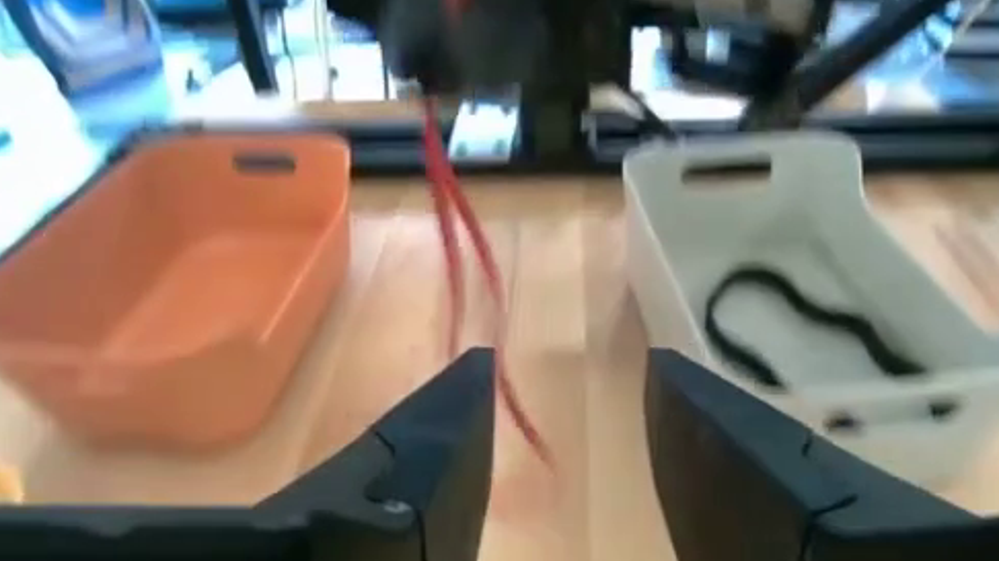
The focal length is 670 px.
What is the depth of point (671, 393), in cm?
9.1
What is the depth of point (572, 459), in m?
0.32
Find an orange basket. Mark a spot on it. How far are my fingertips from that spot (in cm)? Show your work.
Where the fingertips would meet: pixel (575, 378), depth: about 11.0 cm
Orange basket: pixel (144, 315), depth: about 41.4 cm
Forward = object depth - fingertip depth = 41.4 - 11.0 = 30.4 cm
Right of the fingertips: about -24.1 cm
Down from the fingertips: about 1.5 cm
Distance = sqrt(forward^2 + right^2 + down^2) = sqrt(30.4^2 + (-24.1)^2 + 1.5^2) = 38.8 cm
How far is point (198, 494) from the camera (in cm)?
31.0
